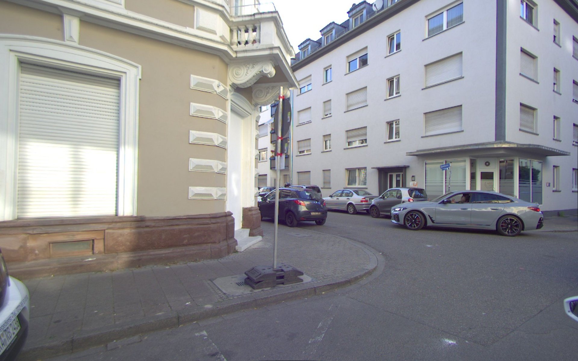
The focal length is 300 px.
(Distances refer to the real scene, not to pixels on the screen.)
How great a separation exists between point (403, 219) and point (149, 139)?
28.8ft

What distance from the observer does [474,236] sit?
29.7 feet

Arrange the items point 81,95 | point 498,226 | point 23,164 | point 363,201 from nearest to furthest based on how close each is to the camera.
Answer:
point 23,164 → point 81,95 → point 498,226 → point 363,201

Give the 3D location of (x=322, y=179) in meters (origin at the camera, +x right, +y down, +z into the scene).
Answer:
(2.66, -0.28, 24.85)

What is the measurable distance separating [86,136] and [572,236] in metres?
13.2

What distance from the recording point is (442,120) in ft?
53.9

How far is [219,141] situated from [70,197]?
9.29 ft

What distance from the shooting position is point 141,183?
5474 millimetres

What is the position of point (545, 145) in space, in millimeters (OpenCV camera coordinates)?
(14544, -2044, 16986)

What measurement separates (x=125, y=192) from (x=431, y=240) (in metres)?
7.71

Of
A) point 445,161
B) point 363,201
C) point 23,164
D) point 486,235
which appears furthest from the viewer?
point 363,201

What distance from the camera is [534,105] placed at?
637 inches

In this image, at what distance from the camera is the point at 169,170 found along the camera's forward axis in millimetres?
5711

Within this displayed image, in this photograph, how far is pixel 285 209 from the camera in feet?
38.0

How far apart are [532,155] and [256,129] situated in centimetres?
1584

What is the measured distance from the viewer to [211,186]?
20.2ft

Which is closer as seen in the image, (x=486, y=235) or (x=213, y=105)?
(x=213, y=105)

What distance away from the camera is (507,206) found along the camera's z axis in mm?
9743

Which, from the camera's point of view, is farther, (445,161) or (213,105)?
(445,161)

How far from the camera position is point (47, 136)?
4.94 meters

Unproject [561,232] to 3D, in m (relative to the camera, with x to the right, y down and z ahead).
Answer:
(9.40, 1.66, 10.30)

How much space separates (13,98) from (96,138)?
122 centimetres

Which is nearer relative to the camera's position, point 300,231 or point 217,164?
point 217,164
